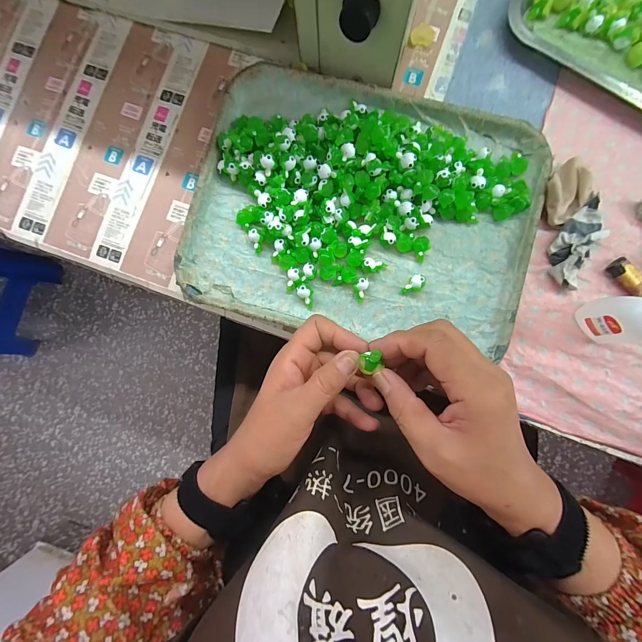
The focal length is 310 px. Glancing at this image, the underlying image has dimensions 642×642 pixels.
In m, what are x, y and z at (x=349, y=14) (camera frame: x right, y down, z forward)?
(0.024, -0.253, 0.254)

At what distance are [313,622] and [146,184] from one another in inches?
16.27

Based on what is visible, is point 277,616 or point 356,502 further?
point 356,502

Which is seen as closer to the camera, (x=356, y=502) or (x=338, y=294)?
(x=356, y=502)

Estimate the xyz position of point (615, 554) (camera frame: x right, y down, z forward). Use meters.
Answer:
(0.193, 0.153, 0.202)

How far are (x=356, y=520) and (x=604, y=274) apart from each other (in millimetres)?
345

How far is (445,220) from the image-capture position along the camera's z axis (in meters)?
0.32

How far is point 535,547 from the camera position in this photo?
19.5 cm

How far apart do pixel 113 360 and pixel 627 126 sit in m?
1.39

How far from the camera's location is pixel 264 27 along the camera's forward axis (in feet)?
1.04

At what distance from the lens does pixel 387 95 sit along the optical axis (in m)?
0.32

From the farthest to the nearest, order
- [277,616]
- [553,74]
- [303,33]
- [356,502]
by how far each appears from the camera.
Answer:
1. [553,74]
2. [303,33]
3. [356,502]
4. [277,616]

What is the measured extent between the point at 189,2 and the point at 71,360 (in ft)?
4.02

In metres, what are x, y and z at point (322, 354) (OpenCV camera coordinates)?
(0.001, 0.029, 0.263)

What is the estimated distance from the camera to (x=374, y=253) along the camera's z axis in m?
0.33

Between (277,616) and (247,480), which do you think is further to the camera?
(247,480)

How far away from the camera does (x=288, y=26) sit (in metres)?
0.33

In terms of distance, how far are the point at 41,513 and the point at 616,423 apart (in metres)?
1.66

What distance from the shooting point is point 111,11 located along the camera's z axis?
0.36 metres

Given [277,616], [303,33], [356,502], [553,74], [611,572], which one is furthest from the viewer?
[553,74]

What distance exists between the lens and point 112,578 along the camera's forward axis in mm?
210

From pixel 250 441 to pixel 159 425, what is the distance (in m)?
1.05

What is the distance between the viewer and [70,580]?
0.730 feet
